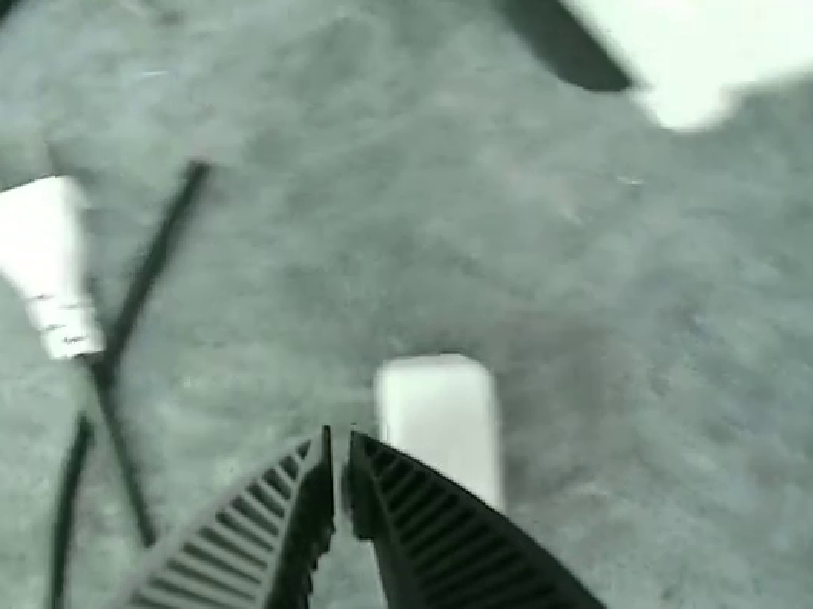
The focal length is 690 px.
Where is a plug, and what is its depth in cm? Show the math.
Pixel: (28, 226)
Opposite edges: (17, 188), (69, 358)
Size in pixels = √((69 - 17)² + (358 - 188)²) = 178 px
Real size ≈ 4.0 cm
Depth = focal length · real size / size in pixels = 690 · 4.0 / 178 = 15.5 cm
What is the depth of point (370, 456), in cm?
11.9
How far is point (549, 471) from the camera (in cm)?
16.4
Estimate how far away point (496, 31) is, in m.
0.170
